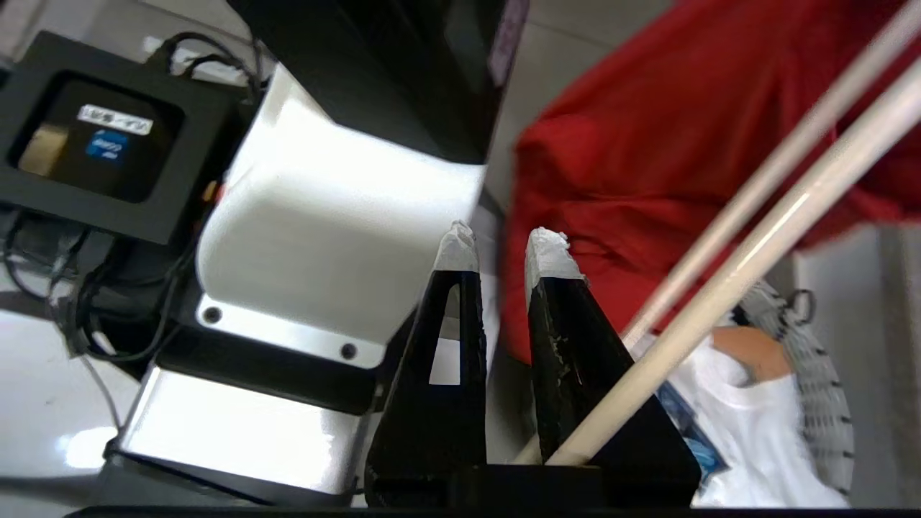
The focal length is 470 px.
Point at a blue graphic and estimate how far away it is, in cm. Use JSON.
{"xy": [106, 146], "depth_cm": 30.7}
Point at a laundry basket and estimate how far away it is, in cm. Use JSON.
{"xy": [772, 311], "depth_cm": 57.3}
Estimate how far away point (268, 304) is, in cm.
29.1
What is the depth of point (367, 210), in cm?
14.1
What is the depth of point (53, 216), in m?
0.290
